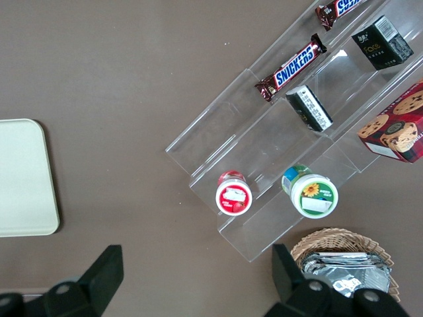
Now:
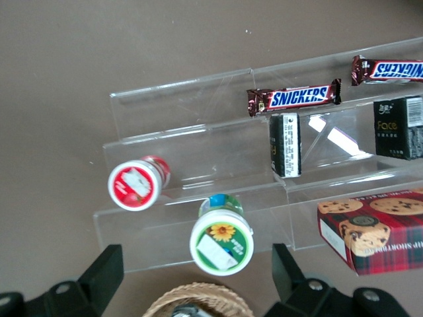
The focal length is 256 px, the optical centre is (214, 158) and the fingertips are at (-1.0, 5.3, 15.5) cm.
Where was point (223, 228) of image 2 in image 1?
[310, 187]
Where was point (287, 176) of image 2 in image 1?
[324, 129]
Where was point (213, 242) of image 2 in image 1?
[310, 198]
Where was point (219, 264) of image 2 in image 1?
[321, 209]
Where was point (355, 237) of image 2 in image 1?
[395, 142]
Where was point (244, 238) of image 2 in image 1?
[327, 185]
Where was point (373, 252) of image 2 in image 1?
[413, 143]
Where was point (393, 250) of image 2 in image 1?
out of view
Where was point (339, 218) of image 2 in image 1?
[377, 135]
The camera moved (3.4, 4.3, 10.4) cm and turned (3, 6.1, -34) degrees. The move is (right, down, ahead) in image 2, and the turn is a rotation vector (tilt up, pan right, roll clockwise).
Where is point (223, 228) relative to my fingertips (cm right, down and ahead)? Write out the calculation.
Match in image 1: (310, 187)
Lens distortion: small
With the camera's turn undone = (310, 187) rotated by (-3, -6.1, 34) degrees = (247, 239)
Disparity in x = 247 - 223 = 24 px
Pixels from centre = 247 - 214 = 33 px
Depth = (focal length · move right - pixels from centre · move ahead) / disparity = (256 · 3.4 - 33 · 10.4) / 24 = (870.4 - 343.2) / 24 = 527.2 / 24 = 22.0 cm
Right of the camera = (x - centre x) · depth / focal length = (223 - 214) · 22.0 / 256 = 0.8 cm
Down from the camera = (y - centre y) · depth / focal length = (228 - 158) · 22.0 / 256 = 6.0 cm
Offset = (right, down, depth) - fingertips = (0.8, 6.0, 22.0) - (-1.0, 5.3, 15.5) = (1.8, 0.7, 6.5) cm
Between the fingers? no
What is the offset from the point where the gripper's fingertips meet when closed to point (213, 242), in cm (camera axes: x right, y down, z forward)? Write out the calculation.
Match in image 1: (310, 198)
Lens distortion: small
With the camera's turn undone = (310, 198) rotated by (-3, -6.1, 34) degrees = (241, 249)
Disparity in x = 241 - 213 = 28 px
Pixels from centre = 241 - 214 = 27 px
Depth = (focal length · move right - pixels from centre · move ahead) / disparity = (256 · 3.4 - 27 · 10.4) / 28 = (870.4 - 280.8) / 28 = 589.6 / 28 = 21.1 cm
Right of the camera = (x - centre x) · depth / focal length = (213 - 214) · 21.1 / 256 = -0.1 cm
Down from the camera = (y - centre y) · depth / focal length = (242 - 158) · 21.1 / 256 = 6.9 cm
Offset = (right, down, depth) - fingertips = (-0.1, 6.9, 21.1) - (-1.0, 5.3, 15.5) = (0.9, 1.6, 5.6) cm
Between the fingers? no
